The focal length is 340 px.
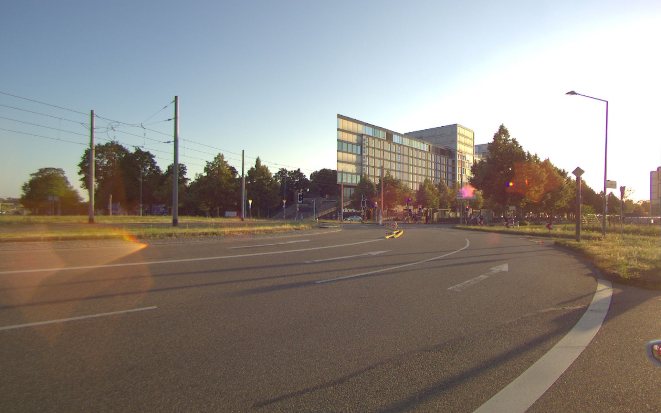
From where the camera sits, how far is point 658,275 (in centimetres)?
796

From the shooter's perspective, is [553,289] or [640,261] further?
[640,261]

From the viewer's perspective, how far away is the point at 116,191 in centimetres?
7759

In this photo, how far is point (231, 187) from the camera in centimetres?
7181

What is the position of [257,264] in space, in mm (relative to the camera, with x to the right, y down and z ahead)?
(-1952, 1387, 8771)

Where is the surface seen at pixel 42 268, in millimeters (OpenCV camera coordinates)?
(-6554, 1291, 7656)

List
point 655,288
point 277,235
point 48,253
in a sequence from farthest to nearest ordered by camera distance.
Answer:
point 277,235
point 48,253
point 655,288

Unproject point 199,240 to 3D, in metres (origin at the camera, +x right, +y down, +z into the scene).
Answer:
(-5.49, 1.23, 13.98)

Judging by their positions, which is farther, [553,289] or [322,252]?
[322,252]

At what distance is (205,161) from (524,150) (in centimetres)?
5828

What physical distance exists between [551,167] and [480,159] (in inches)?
1009

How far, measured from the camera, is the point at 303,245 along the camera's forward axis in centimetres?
1336

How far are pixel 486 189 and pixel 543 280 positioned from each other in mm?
46889

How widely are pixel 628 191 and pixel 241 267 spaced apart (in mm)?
95377

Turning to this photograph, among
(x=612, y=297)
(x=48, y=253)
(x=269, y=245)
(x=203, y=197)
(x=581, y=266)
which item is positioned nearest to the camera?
(x=612, y=297)

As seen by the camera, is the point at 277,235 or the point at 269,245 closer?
the point at 269,245

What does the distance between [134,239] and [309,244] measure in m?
6.67

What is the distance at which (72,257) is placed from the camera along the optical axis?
9.20 metres

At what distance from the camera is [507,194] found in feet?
161

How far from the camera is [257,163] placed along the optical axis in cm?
6988

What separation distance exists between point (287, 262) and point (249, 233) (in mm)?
8664

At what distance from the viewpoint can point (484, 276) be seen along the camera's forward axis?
8.00 m

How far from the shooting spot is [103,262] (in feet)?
28.1
